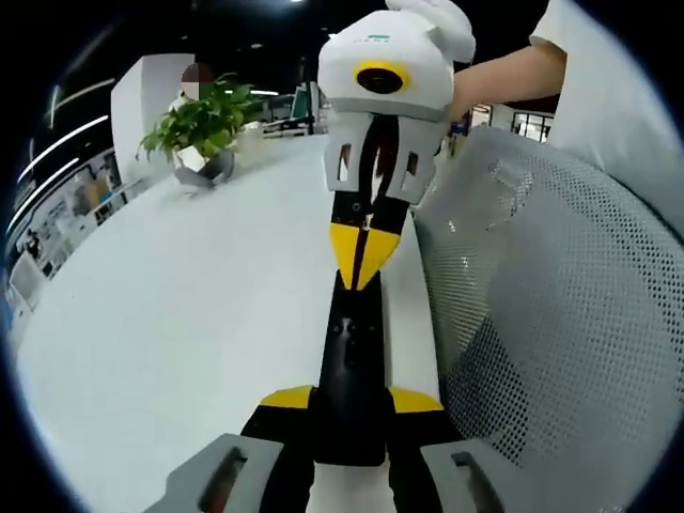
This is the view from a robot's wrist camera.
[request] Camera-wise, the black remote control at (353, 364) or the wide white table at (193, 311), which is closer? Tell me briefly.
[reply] Going with the black remote control.
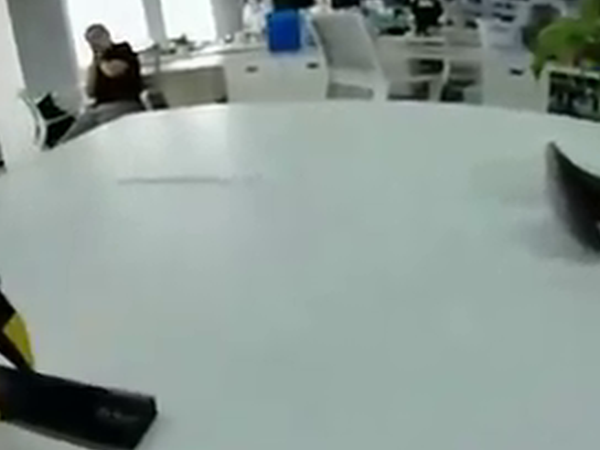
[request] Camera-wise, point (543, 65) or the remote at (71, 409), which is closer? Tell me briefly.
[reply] Going with the remote at (71, 409).
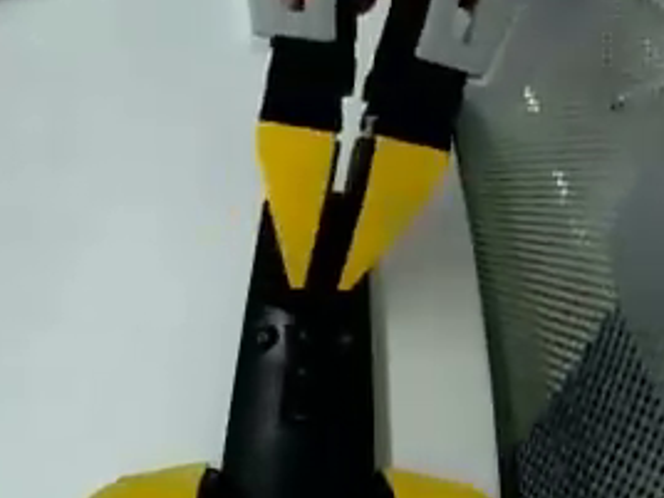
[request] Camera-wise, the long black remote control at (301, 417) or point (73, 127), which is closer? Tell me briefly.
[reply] Going with the long black remote control at (301, 417).
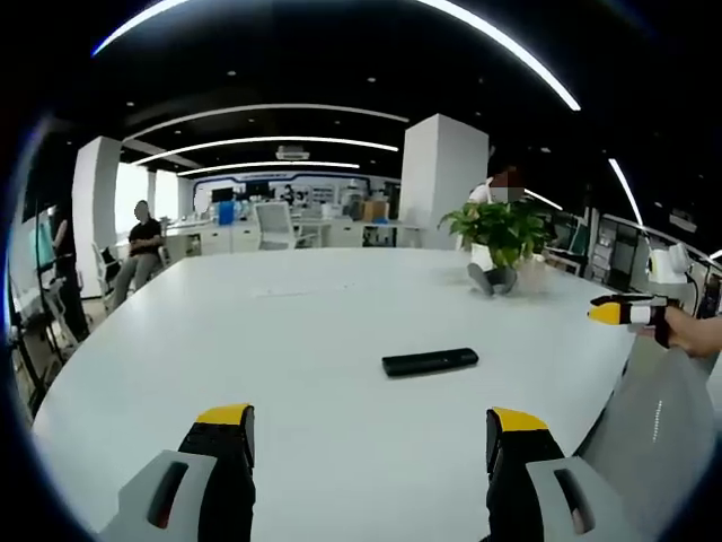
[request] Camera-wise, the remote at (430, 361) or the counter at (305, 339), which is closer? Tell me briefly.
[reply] Going with the remote.
